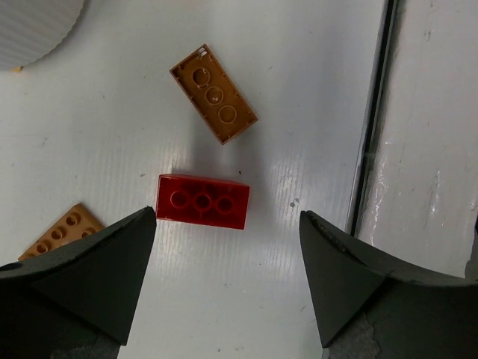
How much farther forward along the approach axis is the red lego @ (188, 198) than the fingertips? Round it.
0.04 m
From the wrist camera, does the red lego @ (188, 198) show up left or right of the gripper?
left
